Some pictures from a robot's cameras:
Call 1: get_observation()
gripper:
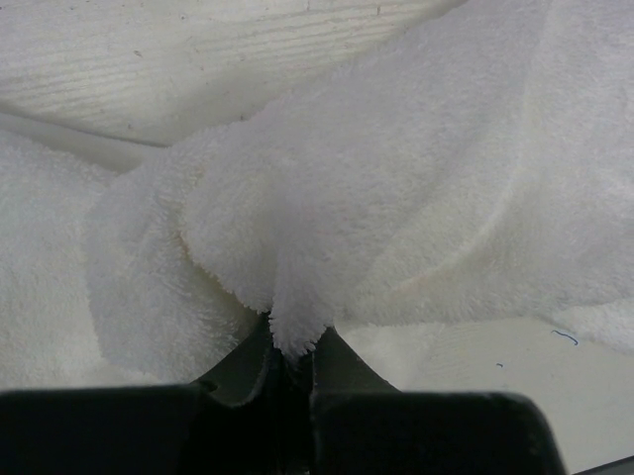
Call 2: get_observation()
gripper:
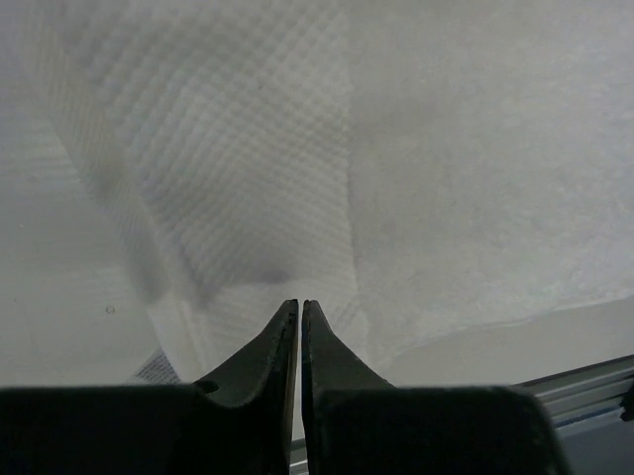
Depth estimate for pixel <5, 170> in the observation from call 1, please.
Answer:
0.144 m
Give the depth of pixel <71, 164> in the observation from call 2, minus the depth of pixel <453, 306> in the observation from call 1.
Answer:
-0.038 m
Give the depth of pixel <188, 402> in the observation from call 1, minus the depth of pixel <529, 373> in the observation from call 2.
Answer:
-0.280 m
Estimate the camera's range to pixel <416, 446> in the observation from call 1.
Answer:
0.031 m
